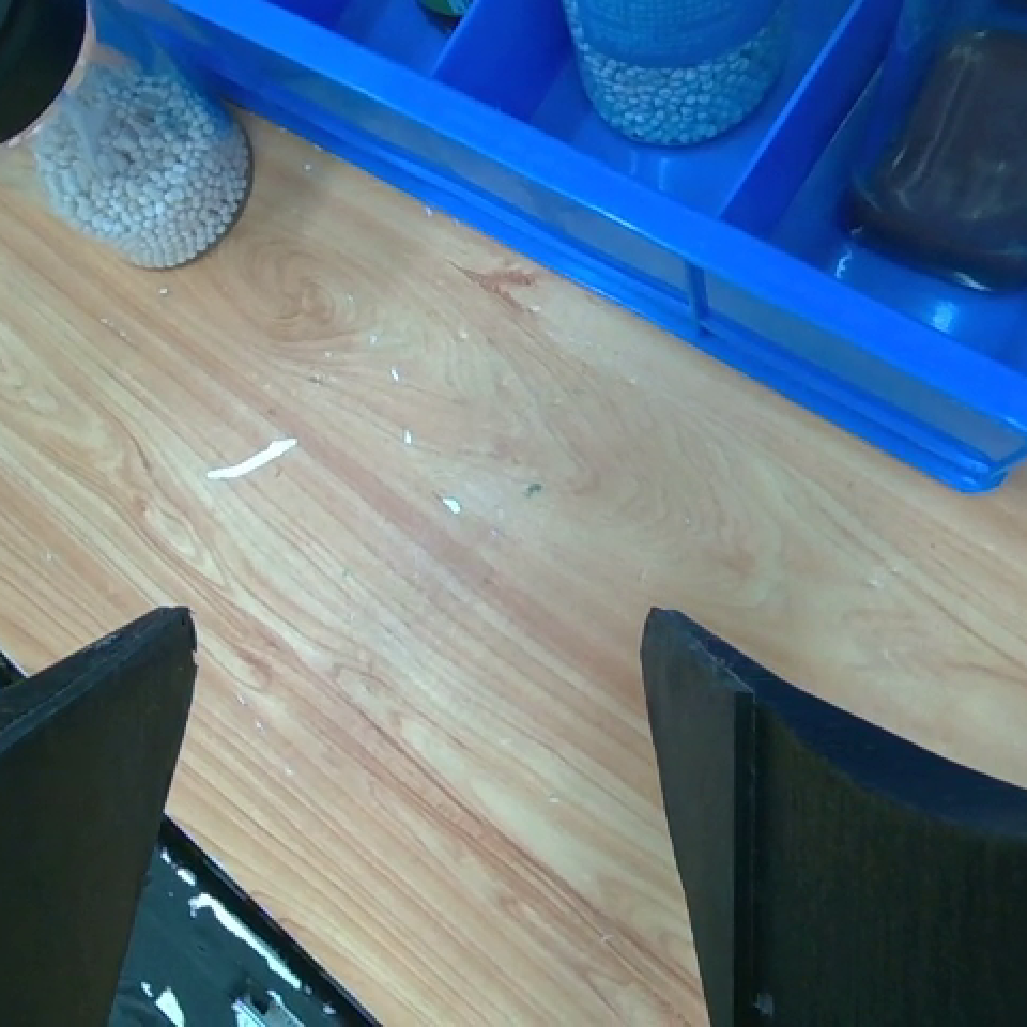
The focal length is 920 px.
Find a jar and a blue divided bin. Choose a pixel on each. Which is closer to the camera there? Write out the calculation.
Jar: at (683, 58), depth ≈ 22.5 cm
Blue divided bin: at (978, 379), depth ≈ 16.5 cm
Depths: 16.5 < 22.5
Closer: blue divided bin
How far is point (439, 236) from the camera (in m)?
0.294
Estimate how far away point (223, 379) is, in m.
0.312
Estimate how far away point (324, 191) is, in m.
0.309
